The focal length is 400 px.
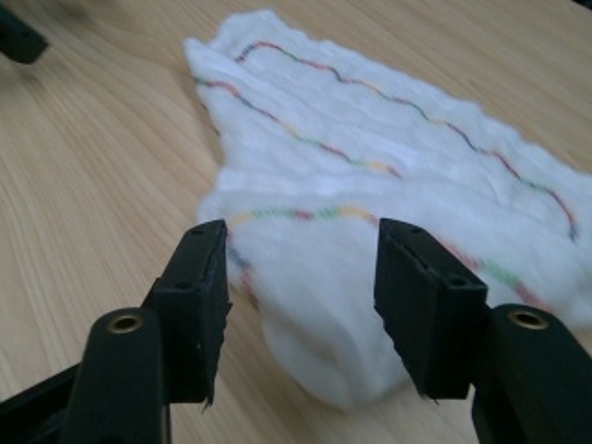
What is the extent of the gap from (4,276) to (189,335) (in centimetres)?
13.2

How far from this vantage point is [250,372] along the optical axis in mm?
151

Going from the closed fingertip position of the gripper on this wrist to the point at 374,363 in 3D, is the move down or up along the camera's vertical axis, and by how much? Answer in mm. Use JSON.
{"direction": "down", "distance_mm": 45}

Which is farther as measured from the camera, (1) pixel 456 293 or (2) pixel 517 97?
(2) pixel 517 97

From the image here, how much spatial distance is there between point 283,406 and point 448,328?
92mm

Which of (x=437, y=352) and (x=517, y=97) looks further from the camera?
(x=517, y=97)

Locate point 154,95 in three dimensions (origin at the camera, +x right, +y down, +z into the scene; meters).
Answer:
(-0.082, -0.074, 0.228)

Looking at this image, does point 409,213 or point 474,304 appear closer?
point 474,304

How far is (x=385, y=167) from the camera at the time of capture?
0.725 feet

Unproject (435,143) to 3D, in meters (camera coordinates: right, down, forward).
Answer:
(0.080, -0.046, 0.238)

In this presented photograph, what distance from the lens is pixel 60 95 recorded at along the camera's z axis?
218 mm

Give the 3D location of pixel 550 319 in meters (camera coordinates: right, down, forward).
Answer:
(0.042, 0.016, 0.069)

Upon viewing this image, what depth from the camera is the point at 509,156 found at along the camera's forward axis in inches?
9.42

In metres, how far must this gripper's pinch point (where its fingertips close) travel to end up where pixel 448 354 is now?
0.05

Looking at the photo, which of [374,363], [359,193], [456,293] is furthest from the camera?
[359,193]

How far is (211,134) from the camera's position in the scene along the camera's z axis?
218 millimetres

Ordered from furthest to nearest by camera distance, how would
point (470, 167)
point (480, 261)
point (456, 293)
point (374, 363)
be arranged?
point (470, 167), point (480, 261), point (374, 363), point (456, 293)

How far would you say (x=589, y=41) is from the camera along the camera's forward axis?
1.092 feet

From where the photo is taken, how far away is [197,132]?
21.7cm

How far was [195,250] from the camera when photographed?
85 mm

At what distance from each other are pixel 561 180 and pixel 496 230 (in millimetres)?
87

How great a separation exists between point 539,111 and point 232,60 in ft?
0.66

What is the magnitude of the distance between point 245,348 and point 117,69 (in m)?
0.19

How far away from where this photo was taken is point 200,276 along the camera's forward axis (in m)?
0.07

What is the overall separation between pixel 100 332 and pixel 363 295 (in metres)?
0.11

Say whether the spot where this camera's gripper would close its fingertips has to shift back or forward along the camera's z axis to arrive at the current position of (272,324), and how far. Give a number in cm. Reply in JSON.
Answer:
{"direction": "forward", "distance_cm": 4.6}

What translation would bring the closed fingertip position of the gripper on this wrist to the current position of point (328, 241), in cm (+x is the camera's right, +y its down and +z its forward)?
(1.2, 0.2, 6.0)
